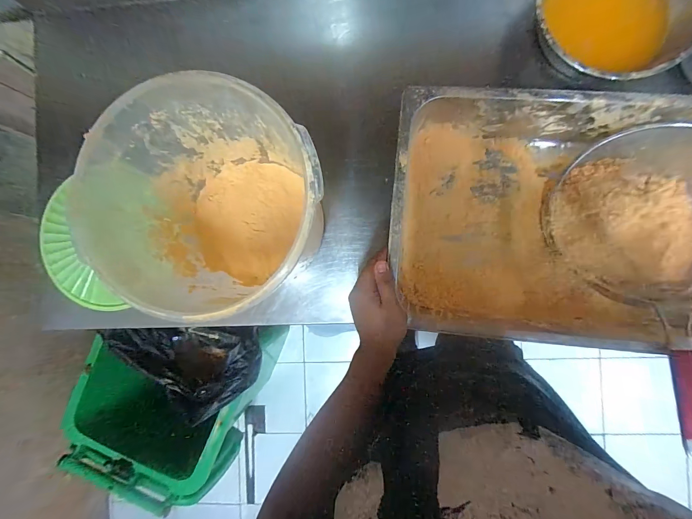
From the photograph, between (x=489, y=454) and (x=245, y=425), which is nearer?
(x=489, y=454)

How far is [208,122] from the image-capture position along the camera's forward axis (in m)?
0.423

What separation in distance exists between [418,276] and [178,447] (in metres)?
0.925

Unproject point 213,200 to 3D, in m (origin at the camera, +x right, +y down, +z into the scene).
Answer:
(-0.216, -0.096, 0.532)

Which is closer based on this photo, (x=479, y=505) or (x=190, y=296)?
(x=479, y=505)

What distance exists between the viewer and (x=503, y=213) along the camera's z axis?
52.9 cm

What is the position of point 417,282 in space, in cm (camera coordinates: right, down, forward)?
(11.7, 3.8, 52.9)

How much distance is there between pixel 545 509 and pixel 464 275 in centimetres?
36.4

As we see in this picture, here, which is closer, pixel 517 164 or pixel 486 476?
pixel 486 476

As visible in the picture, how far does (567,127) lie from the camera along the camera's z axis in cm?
48.5

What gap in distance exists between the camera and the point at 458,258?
1.760 feet

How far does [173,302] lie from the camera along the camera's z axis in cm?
44.8

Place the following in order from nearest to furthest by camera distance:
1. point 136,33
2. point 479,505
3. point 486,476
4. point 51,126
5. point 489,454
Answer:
point 479,505 → point 486,476 → point 489,454 → point 136,33 → point 51,126

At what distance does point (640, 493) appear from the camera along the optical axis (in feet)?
0.654

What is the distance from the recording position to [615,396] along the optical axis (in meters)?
0.568

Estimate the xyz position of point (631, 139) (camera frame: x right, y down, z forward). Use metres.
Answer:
(0.433, -0.183, 0.490)

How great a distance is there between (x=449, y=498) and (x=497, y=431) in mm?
96

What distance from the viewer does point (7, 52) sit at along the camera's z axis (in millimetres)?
761

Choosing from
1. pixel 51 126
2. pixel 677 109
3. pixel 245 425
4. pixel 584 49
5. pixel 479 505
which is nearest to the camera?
pixel 479 505

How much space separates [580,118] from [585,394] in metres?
0.494

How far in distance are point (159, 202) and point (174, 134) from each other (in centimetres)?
9.6

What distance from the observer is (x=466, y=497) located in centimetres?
22.8

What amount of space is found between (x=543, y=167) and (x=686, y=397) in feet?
1.165
